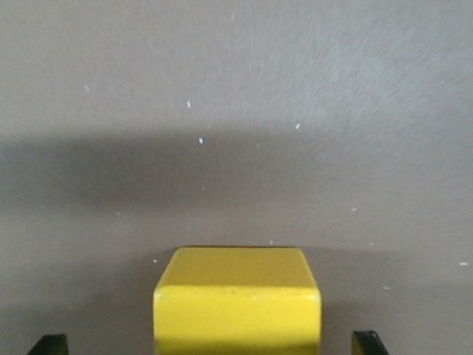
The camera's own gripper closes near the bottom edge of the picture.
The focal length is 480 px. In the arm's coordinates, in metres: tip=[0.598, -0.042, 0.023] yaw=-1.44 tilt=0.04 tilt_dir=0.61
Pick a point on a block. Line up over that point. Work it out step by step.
Block: at (237, 345)
Going straight down, the gripper lands at: (211, 348)
Error right in the image ≈ 0.009 m
Error up in the image ≈ 0.007 m
Image right, in the arm's axes = (cos(yaw), sin(yaw)) = (cos(-1.44), sin(-1.44)) = (0.130, -0.991)
Image up, in the arm's axes = (-sin(yaw), cos(yaw)) = (0.991, 0.130)
Move = error right * image right + error up * image up = 0.009 * (0.130, -0.991) + 0.007 * (0.991, 0.130) = (0.008, -0.008) m
Goal = tip + move = (0.598, -0.042) + (0.008, -0.008) = (0.606, -0.050) m
Distance to move = sqrt(0.008^2 + (-0.008)^2) = 0.011 m
Lined up to begin with (within 0.02 m)? 0.011 < 0.02, so yes
